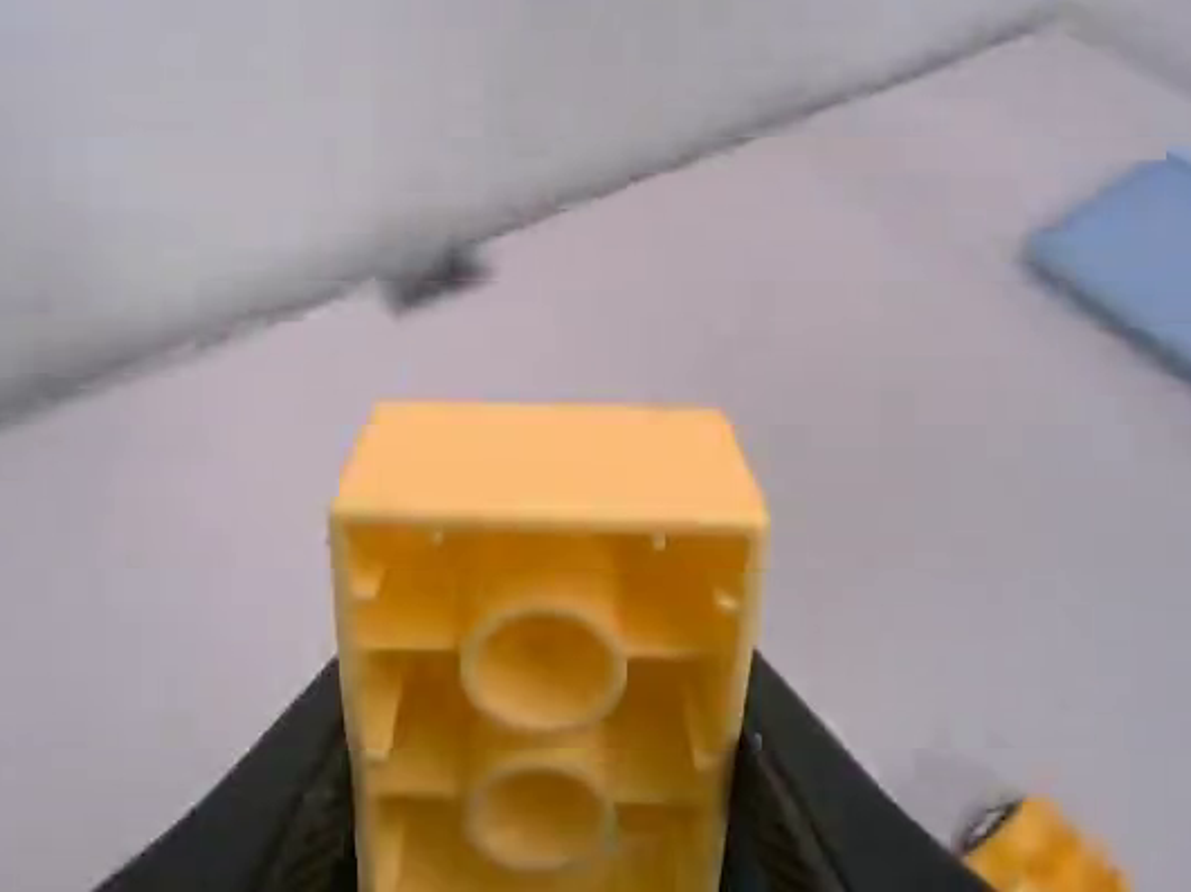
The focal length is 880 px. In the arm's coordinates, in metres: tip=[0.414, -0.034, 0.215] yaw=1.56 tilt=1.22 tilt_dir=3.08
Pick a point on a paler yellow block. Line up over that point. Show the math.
Paler yellow block: at (547, 565)
Spot straight below the gripper: (542, 679)
Gap right in the image ≈ -0.003 m
Gap up in the image ≈ -0.005 m (measured parallel to the ground, though from here the point appears above the landing spot)
Image right, in the arm's axes = (cos(yaw), sin(yaw)) = (cos(1.56), sin(1.56)) = (0.011, 1.000)
Image up, in the arm's axes = (-sin(yaw), cos(yaw)) = (-1.000, 0.011)
Move = gap right × image right + gap up × image up = -0.003 × (0.011, 1.000) + (-0.005) × (-1.000, 0.011) = (0.005, -0.003) m
New position = tip + move = (0.414, -0.034) + (0.005, -0.003) = (0.419, -0.037) m
Length of the move = √(0.005² + (-0.003)²) = 0.006 m
Lined up to begin with (within 0.02 m)? 0.006 < 0.02, so yes
